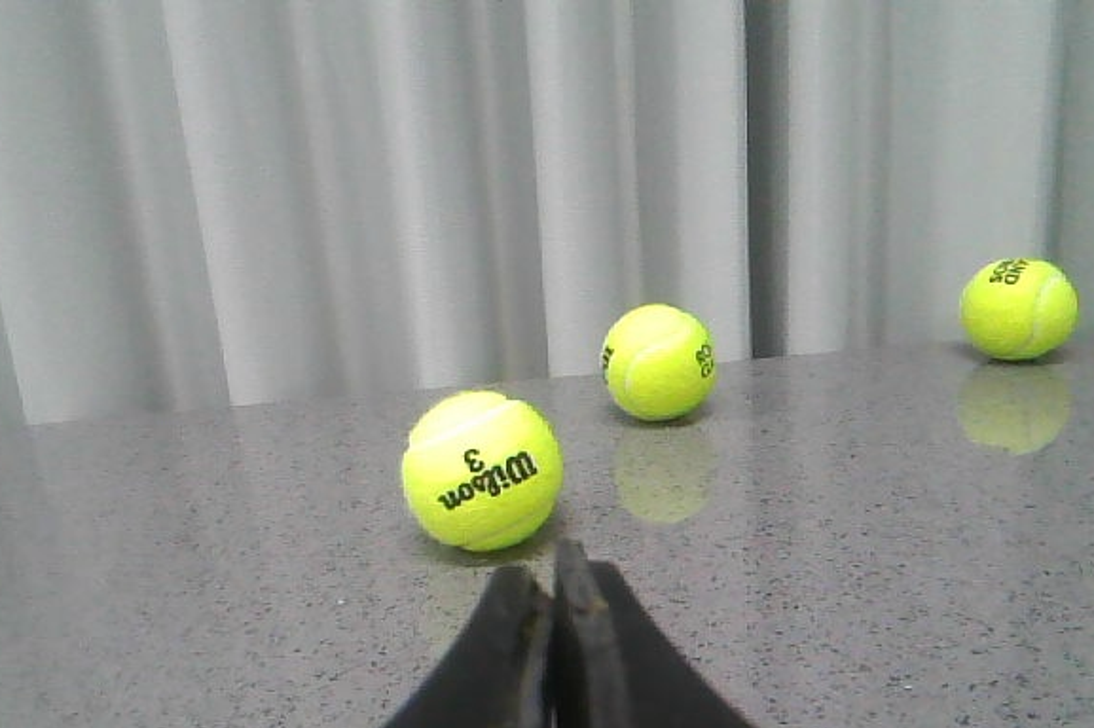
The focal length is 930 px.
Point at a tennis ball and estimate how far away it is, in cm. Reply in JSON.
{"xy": [482, 469], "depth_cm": 36.3}
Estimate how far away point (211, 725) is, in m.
0.291
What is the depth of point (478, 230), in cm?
63.9
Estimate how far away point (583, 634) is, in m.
0.092
